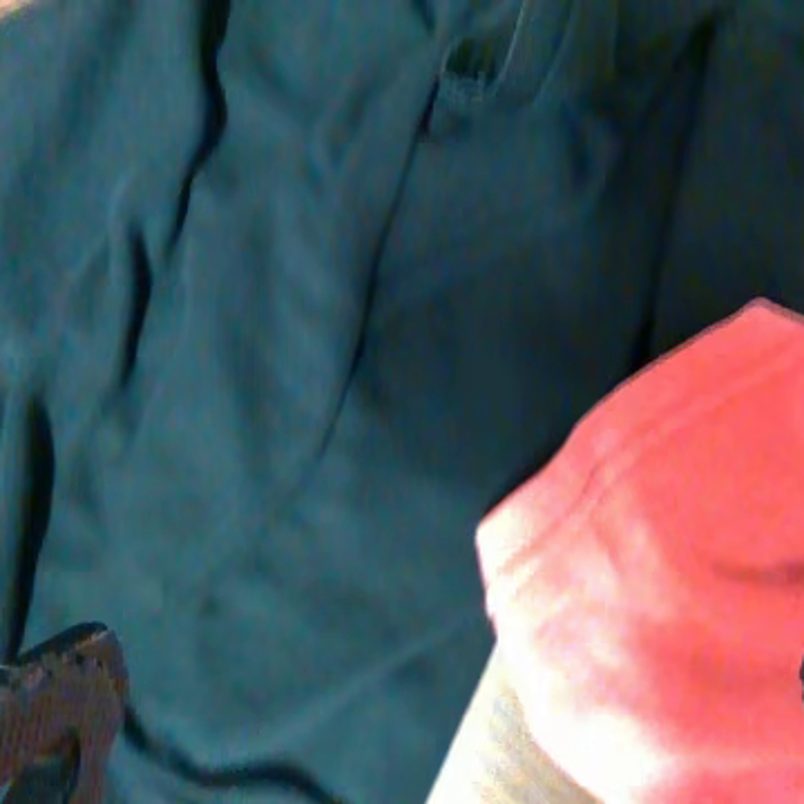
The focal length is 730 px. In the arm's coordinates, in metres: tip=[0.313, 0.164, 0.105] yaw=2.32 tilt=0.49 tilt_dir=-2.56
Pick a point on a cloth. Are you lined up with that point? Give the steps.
Cloth: at (782, 490)
Spot straight below the gripper: (431, 539)
Gap right in the picture ≈ 0.096 m
Gap up in the picture ≈ 0.013 m
Picture right, in the arm's axes = (cos(yaw), sin(yaw)) = (cos(2.32), sin(2.32)) = (-0.681, 0.732)
Picture up, in the arm's axes = (-sin(yaw), cos(yaw)) = (-0.732, -0.681)
Move = gap right × picture right + gap up × picture up = 0.096 × (-0.681, 0.732) + 0.013 × (-0.732, -0.681) = (-0.075, 0.061) m
New position = tip + move = (0.313, 0.164) + (-0.075, 0.061) = (0.238, 0.225) m
Distance to move = √((-0.075)² + 0.061²) = 0.097 m
Lined up (within 0.02 m)? 0.097 ≥ 0.02, so no
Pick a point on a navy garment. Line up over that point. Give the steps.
Navy garment: at (222, 278)
Spot straight below the gripper: (431, 539)
Gap right in the picture ≈ -0.056 m
Gap up in the picture ≈ 0.069 m
Picture right, in the arm's axes = (cos(yaw), sin(yaw)) = (cos(2.32), sin(2.32)) = (-0.681, 0.732)
Picture up, in the arm's axes = (-sin(yaw), cos(yaw)) = (-0.732, -0.681)
Move = gap right × picture right + gap up × picture up = -0.056 × (-0.681, 0.732) + 0.069 × (-0.732, -0.681) = (-0.012, -0.088) m
New position = tip + move = (0.313, 0.164) + (-0.012, -0.088) = (0.301, 0.076) m
Distance to move = √((-0.012)² + (-0.088)²) = 0.089 m
Already lined up (within 0.02 m)? 0.089 ≥ 0.02, so no
